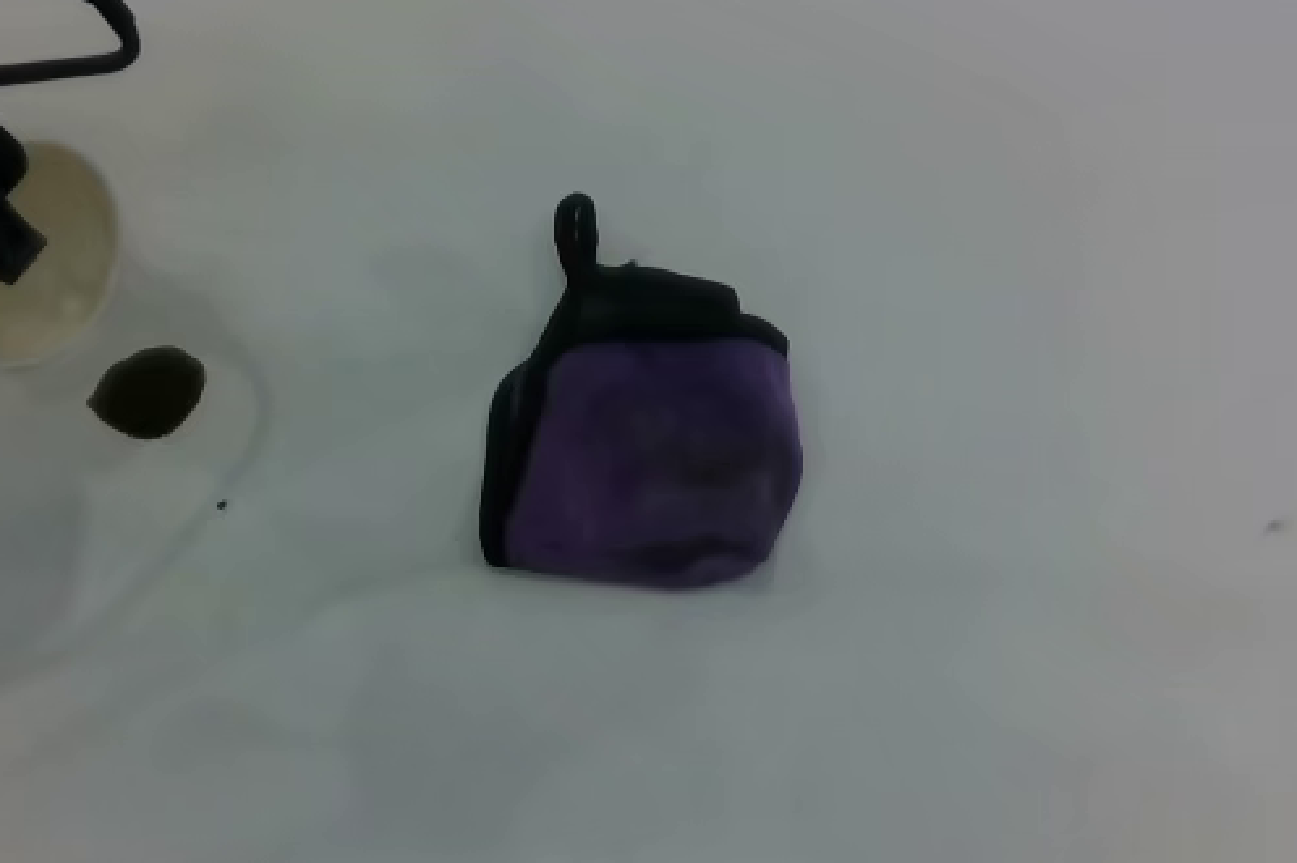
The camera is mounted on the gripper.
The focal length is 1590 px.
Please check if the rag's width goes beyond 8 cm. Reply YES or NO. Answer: YES
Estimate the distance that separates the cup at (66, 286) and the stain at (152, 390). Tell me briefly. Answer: Roughly 5.1 cm in a straight line.
